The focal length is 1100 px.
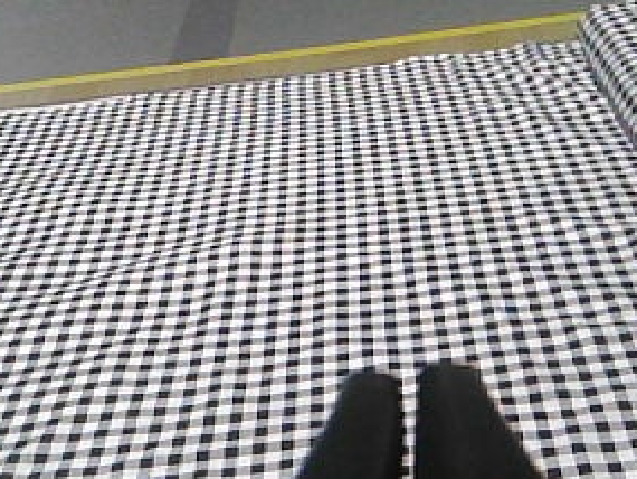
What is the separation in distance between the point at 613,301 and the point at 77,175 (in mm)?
673

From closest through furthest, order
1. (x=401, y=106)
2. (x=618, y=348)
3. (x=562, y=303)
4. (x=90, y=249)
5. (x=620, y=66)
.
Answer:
1. (x=618, y=348)
2. (x=562, y=303)
3. (x=90, y=249)
4. (x=620, y=66)
5. (x=401, y=106)

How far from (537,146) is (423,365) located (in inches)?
15.64

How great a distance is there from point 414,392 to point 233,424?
29.97 inches

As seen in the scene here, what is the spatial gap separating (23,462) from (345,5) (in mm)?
2595

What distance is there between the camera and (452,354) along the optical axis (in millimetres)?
888

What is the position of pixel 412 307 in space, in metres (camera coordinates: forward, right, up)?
(0.957, 0.081, -0.059)

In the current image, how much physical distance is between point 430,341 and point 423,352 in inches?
0.57

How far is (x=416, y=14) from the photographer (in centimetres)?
313.6

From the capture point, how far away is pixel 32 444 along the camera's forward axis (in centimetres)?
88.1

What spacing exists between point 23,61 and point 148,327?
2.454 meters

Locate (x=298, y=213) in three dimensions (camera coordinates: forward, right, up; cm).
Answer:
(114.4, -2.1, 2.6)

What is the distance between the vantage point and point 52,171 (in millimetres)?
1340

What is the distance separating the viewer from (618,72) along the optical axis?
1231mm

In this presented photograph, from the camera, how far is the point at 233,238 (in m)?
1.117

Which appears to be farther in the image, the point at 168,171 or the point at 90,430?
the point at 168,171

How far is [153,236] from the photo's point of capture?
115.1cm

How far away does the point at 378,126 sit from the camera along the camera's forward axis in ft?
4.293

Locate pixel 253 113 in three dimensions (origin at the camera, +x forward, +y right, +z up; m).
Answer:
(1.407, -0.083, 0.160)

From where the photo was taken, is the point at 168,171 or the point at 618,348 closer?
the point at 618,348

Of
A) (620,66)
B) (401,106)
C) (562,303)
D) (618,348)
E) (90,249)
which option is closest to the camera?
(618,348)

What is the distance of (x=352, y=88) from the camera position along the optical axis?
142.7 centimetres

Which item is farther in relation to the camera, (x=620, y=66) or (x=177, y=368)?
(x=620, y=66)
